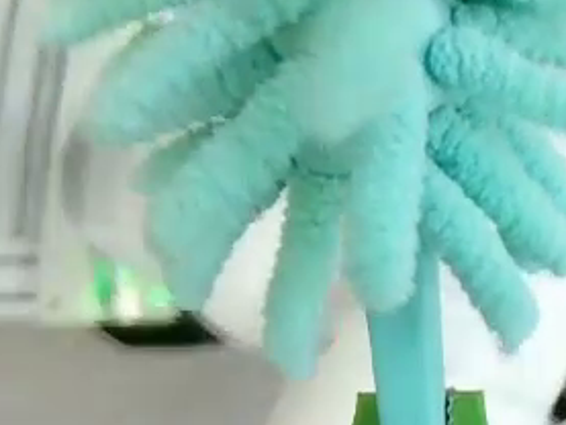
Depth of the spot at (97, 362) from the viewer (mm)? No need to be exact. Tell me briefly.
Roughly 1464 millimeters from the viewpoint.
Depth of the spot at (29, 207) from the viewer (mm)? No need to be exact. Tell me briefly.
Roughly 553 millimeters from the viewpoint.
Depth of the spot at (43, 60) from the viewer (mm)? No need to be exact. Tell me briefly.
Roughly 529 millimeters from the viewpoint.
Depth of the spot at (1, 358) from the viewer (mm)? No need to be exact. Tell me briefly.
Roughly 1345 millimeters from the viewpoint.
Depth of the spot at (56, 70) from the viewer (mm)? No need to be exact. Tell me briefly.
Roughly 534 millimeters from the viewpoint.
